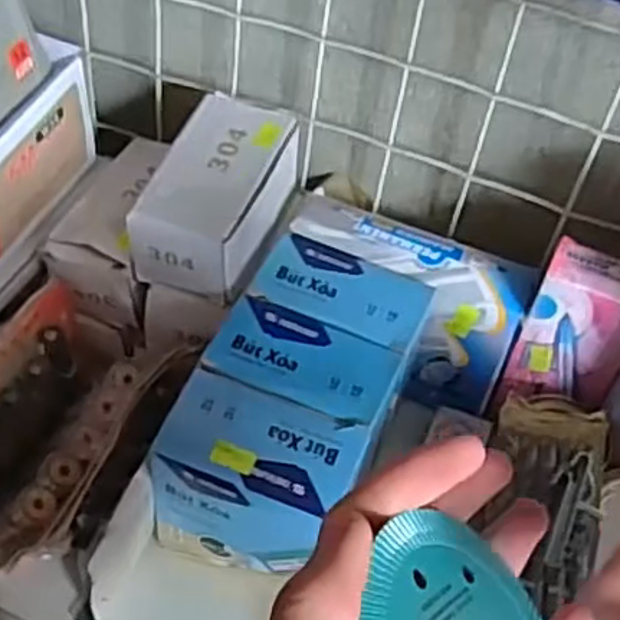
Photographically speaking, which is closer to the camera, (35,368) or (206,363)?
(206,363)

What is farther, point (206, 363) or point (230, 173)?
point (230, 173)

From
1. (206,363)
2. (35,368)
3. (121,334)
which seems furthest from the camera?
(121,334)

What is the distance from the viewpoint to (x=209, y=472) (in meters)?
0.394

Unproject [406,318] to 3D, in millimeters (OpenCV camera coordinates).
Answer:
(51, 6, 465)

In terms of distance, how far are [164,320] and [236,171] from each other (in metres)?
0.092

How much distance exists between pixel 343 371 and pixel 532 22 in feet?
0.704

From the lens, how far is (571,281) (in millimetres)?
455

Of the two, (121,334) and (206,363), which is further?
(121,334)

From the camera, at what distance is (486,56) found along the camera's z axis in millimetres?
497

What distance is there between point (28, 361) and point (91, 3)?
24.8 centimetres

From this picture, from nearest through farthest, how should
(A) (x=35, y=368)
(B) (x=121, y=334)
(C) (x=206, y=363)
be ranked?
(C) (x=206, y=363), (A) (x=35, y=368), (B) (x=121, y=334)

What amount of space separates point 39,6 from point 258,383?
12.46 inches

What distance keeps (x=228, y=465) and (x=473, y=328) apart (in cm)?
17.8

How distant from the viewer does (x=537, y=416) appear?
478 mm

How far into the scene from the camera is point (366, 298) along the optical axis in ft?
1.543

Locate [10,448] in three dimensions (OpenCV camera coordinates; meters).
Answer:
(-0.159, 0.074, 0.449)

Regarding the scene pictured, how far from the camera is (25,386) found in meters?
0.465

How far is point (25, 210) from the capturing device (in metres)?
0.492

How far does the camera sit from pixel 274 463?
0.396 m

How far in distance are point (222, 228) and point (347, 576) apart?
0.931 ft

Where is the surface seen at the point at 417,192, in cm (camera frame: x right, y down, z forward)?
(6.8, -7.3, 56.6)

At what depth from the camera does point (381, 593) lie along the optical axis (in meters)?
0.211
